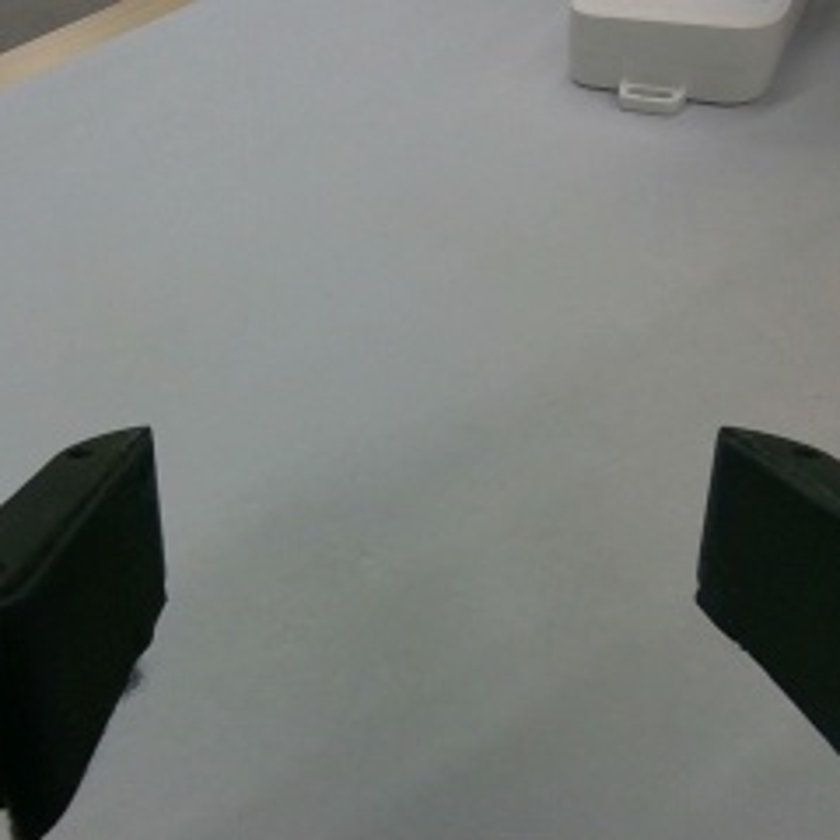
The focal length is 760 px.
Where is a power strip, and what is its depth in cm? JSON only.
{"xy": [680, 47], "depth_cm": 24.9}
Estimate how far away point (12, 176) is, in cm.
31.7
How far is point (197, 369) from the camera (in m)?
0.228
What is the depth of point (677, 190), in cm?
23.7
